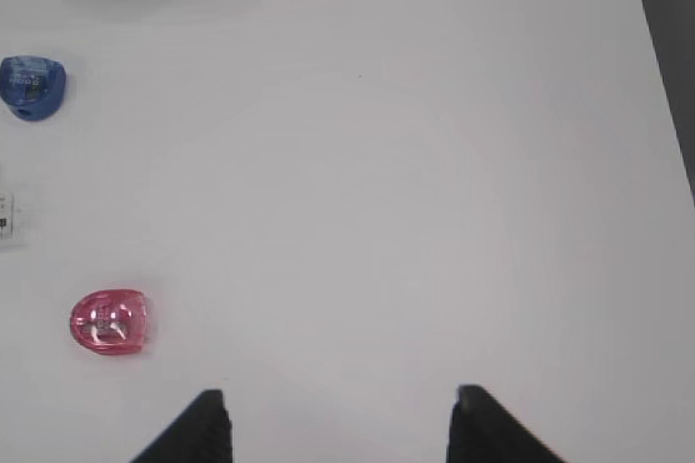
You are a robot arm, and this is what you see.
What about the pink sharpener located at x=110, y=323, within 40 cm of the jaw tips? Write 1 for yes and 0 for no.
1
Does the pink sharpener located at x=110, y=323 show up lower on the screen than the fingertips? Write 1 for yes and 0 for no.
0
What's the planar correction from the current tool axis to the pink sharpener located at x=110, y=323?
left by 12.7 cm / down by 9.8 cm
